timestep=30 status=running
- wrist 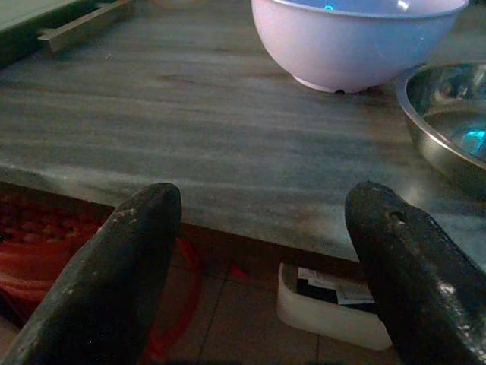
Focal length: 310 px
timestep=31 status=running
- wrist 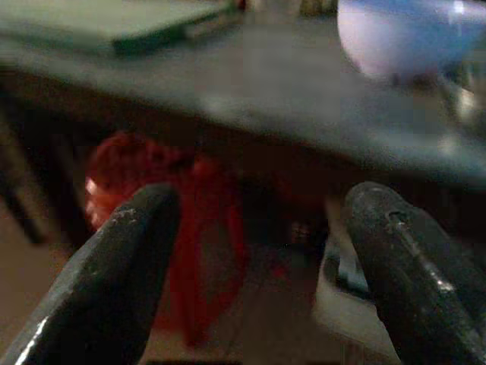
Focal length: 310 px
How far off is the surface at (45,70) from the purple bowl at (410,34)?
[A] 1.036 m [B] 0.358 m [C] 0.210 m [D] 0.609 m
B
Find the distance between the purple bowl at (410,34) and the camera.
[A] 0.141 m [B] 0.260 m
B
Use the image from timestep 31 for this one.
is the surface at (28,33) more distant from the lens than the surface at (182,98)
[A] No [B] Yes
B
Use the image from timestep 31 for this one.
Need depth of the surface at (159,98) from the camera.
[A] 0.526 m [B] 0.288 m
B
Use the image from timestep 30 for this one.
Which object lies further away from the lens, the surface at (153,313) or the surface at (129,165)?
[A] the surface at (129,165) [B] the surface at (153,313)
A
